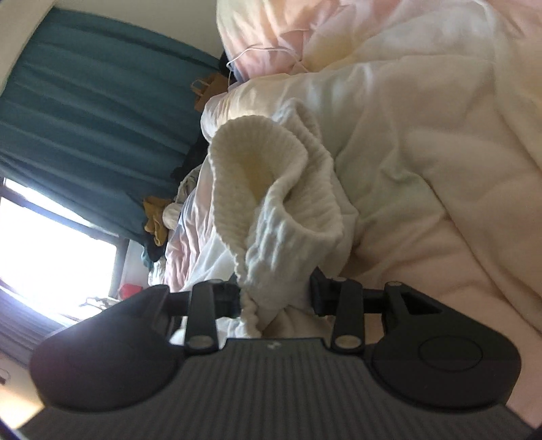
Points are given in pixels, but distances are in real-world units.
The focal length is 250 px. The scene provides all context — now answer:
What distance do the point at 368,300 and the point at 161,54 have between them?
200.4 centimetres

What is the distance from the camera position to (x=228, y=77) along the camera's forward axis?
1345mm

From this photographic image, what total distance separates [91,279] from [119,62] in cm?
170.4

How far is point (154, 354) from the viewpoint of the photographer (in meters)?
0.05

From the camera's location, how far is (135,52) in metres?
1.36

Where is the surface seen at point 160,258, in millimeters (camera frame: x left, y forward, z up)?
(669, 1336, -273)

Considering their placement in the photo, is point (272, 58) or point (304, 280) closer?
point (304, 280)

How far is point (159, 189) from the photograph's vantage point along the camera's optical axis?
157.4 centimetres

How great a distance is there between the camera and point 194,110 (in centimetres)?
162.2

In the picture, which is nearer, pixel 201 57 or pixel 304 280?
pixel 304 280

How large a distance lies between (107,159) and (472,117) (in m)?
1.82

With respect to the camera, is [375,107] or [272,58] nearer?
[375,107]

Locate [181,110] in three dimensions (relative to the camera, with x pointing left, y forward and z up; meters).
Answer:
(0.662, 1.587, 0.704)

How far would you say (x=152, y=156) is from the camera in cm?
154.1

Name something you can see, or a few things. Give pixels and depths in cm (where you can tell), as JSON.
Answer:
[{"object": "teal curtain", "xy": [94, 112], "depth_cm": 129.9}, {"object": "bright window", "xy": [50, 257]}]

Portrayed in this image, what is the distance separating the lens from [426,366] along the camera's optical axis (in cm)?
4.3

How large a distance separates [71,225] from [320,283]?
213.3 cm

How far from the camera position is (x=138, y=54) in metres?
1.37
